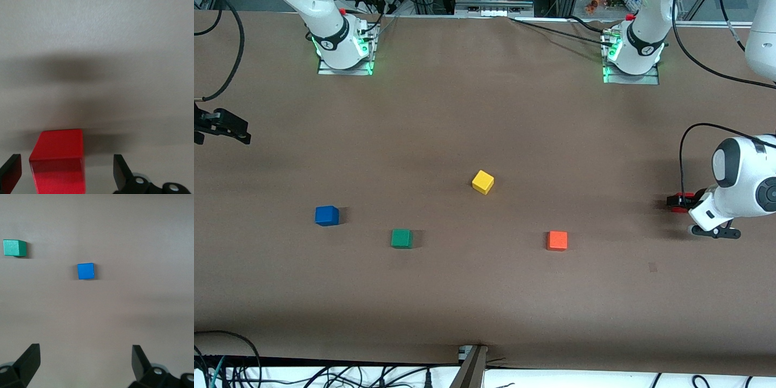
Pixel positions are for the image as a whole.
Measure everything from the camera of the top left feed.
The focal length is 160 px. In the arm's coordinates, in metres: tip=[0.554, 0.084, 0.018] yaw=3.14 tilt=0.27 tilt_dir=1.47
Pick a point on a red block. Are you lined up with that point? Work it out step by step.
Red block: pixel (58, 161)
Spot straight below the gripper: (67, 157)
Offset right in the image ≈ -0.004 m
Offset up in the image ≈ 0.020 m (measured parallel to the ground, though from here the point appears below the landing spot)
Image right, in the arm's axes = (cos(yaw), sin(yaw)) = (cos(3.14), sin(3.14)) = (-1.000, 0.002)
Image up, in the arm's axes = (-sin(yaw), cos(yaw)) = (-0.002, -1.000)
Move = offset right × image right + offset up × image up = -0.004 × (-1.000, 0.002) + 0.020 × (-0.002, -1.000) = (0.004, -0.020) m
Target = tip + move = (0.554, 0.084) + (0.004, -0.020) = (0.558, 0.064) m
Length of the move = √(0.004² + (-0.020)²) = 0.02040 m
Lined up (within 0.02 m)? 0.02040 ≥ 0.02, so no
